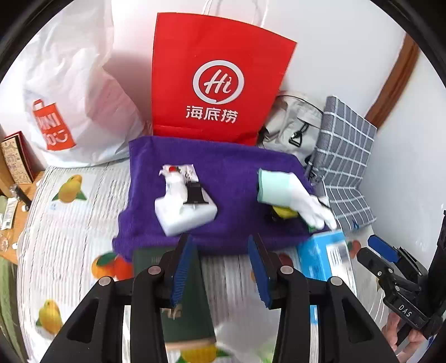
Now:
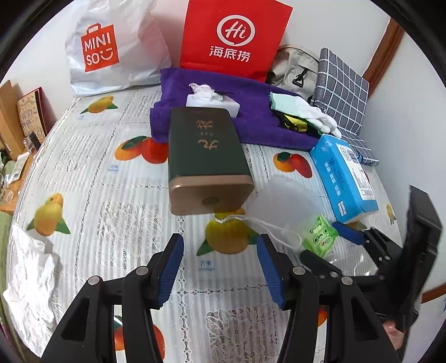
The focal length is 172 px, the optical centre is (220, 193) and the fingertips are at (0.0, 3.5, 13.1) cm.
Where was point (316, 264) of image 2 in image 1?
out of view
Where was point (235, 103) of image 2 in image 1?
[212, 207]
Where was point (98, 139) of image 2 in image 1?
[73, 245]
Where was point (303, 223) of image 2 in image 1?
[267, 343]
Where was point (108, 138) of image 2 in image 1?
[82, 247]
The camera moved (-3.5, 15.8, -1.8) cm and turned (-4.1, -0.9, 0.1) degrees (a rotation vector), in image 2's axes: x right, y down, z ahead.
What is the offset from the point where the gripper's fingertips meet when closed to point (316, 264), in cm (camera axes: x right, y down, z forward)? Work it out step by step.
Match in image 1: out of view, so can't triangulate
Depth ≈ 14.6 cm
Right of the camera ≈ 9.9 cm
Down from the camera ≈ 7.2 cm
Offset = (right, down, depth) - fingertips = (9.9, 7.2, 14.6) - (0.0, 3.5, 13.1) = (9.9, 3.7, 1.5) cm
Would closing now pinch that exact spot? no
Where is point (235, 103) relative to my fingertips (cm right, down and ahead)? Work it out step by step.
Match in image 1: (212, 207)
Lens distortion: too large to triangulate
Depth ≈ 26.7 cm
Right of the camera ≈ 2.6 cm
Down from the camera ≈ -15.6 cm
Offset = (right, down, depth) - fingertips = (2.6, -15.6, 26.7) - (0.0, 3.5, 13.1) = (2.6, -19.1, 13.6) cm
Would closing now pinch that exact spot? no
